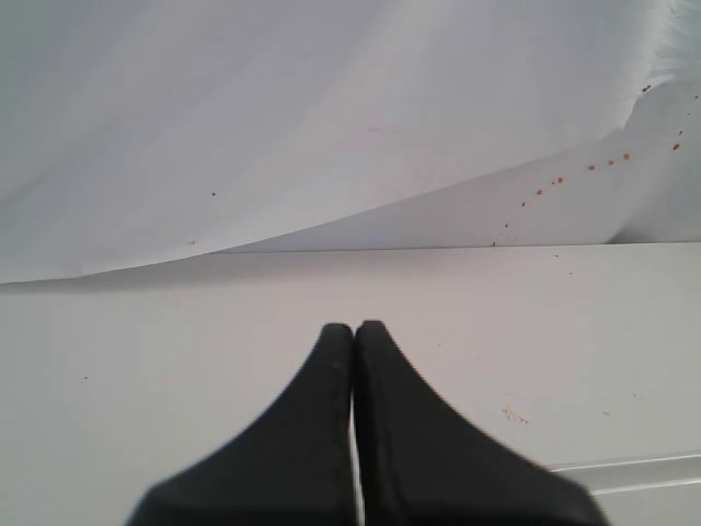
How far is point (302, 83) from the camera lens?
1.832ft

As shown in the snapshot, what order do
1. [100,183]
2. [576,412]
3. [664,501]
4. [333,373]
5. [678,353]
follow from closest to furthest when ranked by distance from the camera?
[333,373], [664,501], [576,412], [678,353], [100,183]

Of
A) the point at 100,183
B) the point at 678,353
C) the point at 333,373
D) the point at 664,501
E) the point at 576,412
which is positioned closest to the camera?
the point at 333,373

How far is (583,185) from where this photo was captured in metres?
0.69

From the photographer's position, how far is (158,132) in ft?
1.89

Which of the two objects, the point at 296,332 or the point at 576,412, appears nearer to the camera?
the point at 576,412

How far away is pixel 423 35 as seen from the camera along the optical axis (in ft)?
1.79

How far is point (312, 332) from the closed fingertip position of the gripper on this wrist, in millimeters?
434

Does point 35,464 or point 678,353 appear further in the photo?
point 678,353

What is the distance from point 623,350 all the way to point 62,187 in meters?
0.61

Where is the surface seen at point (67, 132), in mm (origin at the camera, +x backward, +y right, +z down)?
(-577, -298, -113)

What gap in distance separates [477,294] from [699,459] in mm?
271

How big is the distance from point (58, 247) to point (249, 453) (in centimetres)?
64.7

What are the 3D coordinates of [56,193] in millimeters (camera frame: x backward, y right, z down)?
(-605, -325, -50)

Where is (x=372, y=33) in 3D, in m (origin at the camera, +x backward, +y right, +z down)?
(-0.542, 0.024, -0.205)

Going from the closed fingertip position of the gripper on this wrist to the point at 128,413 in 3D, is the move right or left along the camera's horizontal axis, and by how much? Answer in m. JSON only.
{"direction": "left", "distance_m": 0.180}

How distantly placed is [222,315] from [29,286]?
0.813 feet

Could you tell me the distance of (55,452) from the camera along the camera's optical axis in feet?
1.32

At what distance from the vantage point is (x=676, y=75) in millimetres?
619

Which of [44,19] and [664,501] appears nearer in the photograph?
[664,501]

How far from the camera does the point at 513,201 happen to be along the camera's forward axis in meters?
0.69

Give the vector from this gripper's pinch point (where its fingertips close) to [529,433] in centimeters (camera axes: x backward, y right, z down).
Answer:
(-30.0, 13.8, 11.9)

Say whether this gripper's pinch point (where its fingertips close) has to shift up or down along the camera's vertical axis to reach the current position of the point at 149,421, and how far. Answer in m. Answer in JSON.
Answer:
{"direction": "down", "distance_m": 0.114}

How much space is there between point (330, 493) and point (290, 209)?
56.2 centimetres

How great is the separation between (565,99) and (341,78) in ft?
0.79

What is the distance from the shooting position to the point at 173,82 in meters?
0.56

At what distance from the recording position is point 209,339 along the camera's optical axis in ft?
1.76
